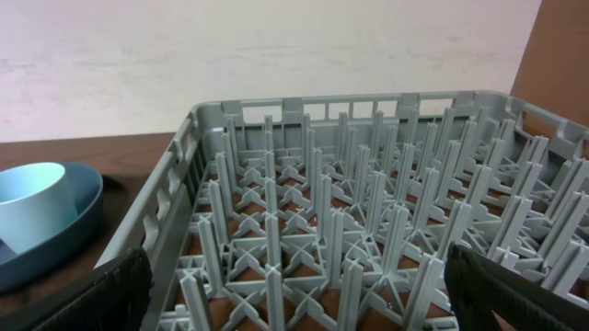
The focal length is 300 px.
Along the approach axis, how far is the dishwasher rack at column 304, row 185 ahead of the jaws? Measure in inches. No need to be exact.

11 inches.

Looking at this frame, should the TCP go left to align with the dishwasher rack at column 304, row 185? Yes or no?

No.

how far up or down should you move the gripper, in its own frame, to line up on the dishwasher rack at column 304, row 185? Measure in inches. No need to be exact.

Down: 5 inches.

